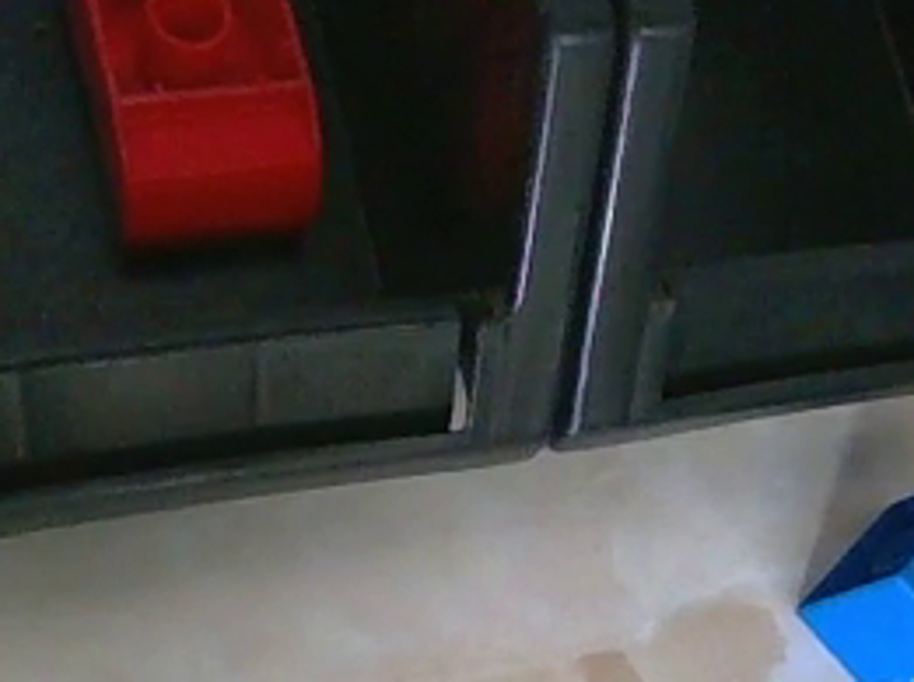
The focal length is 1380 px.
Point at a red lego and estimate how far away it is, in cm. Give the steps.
Position in the image: (208, 113)
Opposite edges: (90, 78), (295, 30)
Apparent span = sqrt((295 - 90)^2 + (78 - 30)^2) = 211 px
Real span: about 3.2 cm
Distance from the camera = focal length * real span / apparent span = 1380 * 3.2 / 211 = 20.9 cm
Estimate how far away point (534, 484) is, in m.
0.238
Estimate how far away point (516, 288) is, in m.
0.188
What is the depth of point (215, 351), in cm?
18.0
